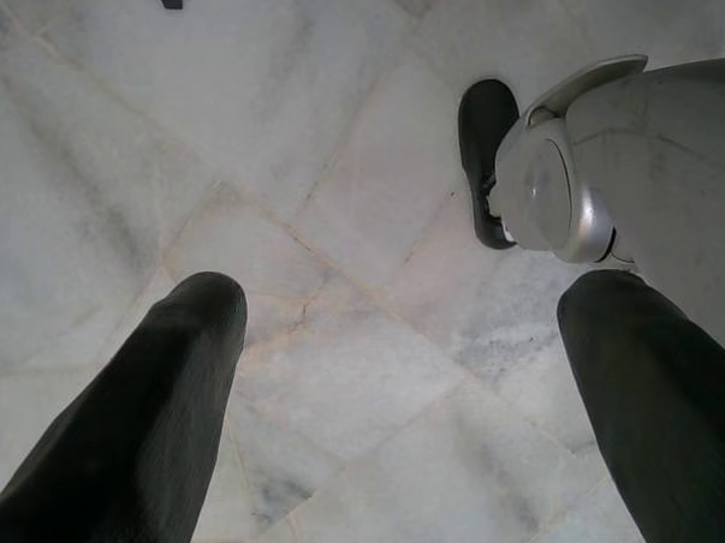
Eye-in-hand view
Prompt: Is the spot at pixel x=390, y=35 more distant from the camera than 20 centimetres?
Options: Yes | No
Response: Yes

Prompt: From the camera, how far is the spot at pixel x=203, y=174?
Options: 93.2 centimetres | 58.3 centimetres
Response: 58.3 centimetres

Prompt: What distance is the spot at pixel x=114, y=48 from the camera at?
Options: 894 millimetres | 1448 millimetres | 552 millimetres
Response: 552 millimetres

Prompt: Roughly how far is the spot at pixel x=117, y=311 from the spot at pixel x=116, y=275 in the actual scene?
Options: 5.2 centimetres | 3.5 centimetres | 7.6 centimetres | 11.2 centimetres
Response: 5.2 centimetres

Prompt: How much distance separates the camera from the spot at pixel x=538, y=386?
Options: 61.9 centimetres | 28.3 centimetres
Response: 61.9 centimetres

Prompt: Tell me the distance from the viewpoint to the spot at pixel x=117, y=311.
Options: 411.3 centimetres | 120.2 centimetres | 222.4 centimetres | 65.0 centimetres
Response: 65.0 centimetres

